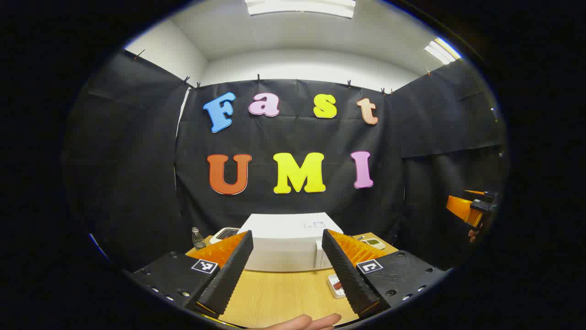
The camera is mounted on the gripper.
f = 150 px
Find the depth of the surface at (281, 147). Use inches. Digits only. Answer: 37.4
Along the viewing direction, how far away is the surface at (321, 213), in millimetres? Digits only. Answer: 715
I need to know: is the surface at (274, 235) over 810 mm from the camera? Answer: No
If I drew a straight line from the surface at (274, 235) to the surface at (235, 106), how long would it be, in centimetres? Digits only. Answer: 99.1
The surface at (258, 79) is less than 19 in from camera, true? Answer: No
